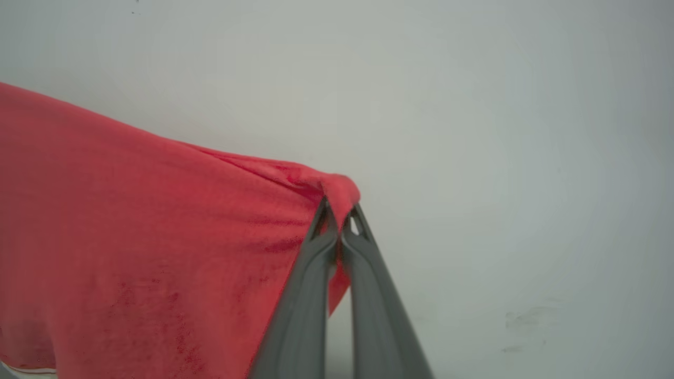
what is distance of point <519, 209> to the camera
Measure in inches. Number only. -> 14.0
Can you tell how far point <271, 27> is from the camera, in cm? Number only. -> 29.2
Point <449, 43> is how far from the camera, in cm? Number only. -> 29.8
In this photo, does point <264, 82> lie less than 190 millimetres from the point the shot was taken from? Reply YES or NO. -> NO
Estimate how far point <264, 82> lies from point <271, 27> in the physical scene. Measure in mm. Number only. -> 61
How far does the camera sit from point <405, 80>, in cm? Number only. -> 31.1
